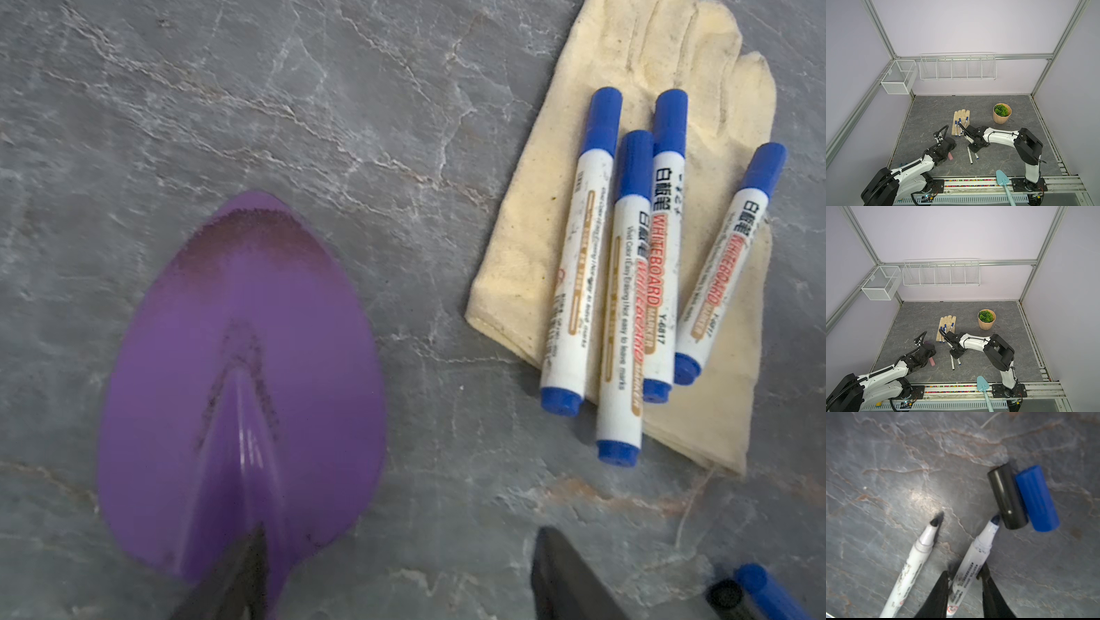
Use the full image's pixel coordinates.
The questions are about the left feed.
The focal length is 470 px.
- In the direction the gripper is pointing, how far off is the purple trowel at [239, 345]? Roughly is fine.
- Approximately 4 centimeters.
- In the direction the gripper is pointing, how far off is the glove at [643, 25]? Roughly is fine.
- Approximately 21 centimeters.
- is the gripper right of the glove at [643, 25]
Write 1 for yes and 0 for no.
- 0
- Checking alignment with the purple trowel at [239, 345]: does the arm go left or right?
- Left.
